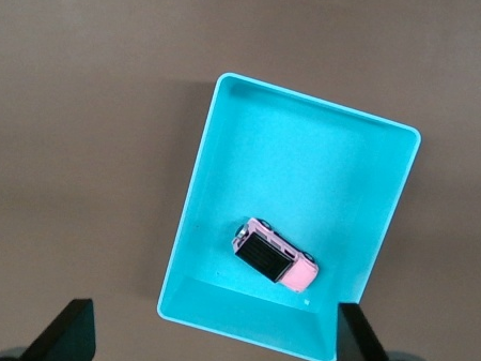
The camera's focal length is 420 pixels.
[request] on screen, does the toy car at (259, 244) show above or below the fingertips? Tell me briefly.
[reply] In the picture, the toy car at (259, 244) is above the fingertips.
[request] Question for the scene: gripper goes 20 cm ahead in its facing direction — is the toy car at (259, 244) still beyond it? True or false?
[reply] True
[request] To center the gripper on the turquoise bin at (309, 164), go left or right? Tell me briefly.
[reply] Right, as far as I can tell.
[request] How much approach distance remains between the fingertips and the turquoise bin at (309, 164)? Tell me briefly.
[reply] It's 40.9 cm.
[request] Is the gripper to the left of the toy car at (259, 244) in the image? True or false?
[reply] True
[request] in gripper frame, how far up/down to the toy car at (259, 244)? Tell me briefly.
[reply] Move 9.5 cm down.
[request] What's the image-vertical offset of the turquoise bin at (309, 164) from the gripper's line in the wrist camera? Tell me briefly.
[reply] Go 0.7 cm up.
